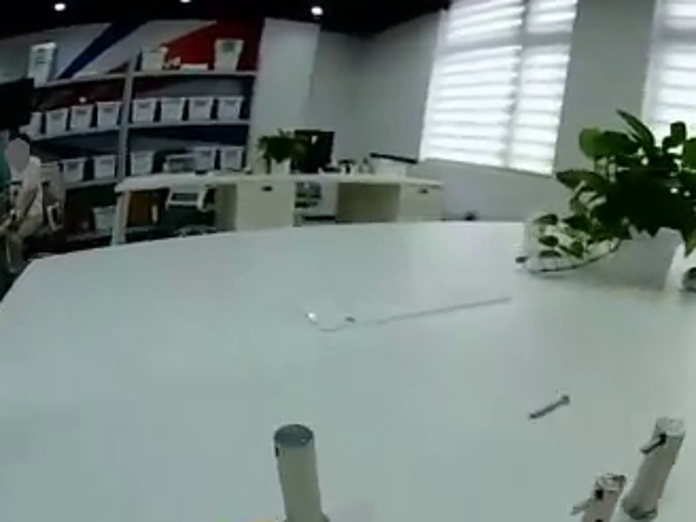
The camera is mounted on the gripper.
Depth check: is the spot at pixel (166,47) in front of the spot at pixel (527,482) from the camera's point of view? Nope.
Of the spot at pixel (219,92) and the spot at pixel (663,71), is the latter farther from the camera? Nope.
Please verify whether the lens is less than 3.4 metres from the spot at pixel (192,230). Nope.
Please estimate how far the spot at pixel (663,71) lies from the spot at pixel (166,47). 4.90 metres.
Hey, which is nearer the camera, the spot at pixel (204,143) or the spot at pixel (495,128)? The spot at pixel (495,128).
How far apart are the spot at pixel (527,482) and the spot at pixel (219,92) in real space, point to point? 5.27 metres.
